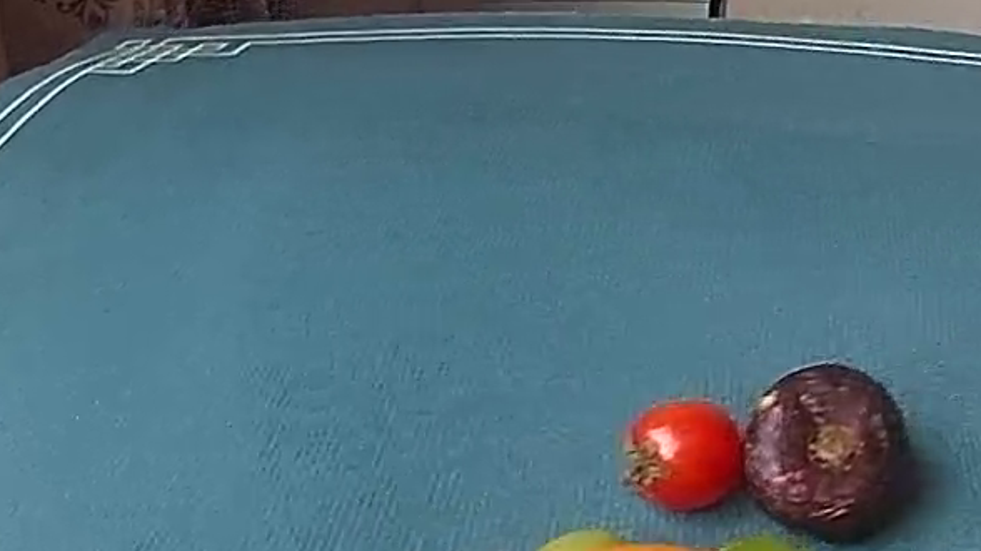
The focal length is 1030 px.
[request] If the camera pans steadily, which direction, left or right, makes the dark purple fruit @ <821, 439> drop out of view soonest?
[reply] left
[request] If the red tomato @ <681, 454> gets towed away from the middle of the image, which side goes first, left or right?
[reply] right
[request] Which half of the photo, left or right, would you crop off to keep the red tomato @ <681, 454>?
[reply] left
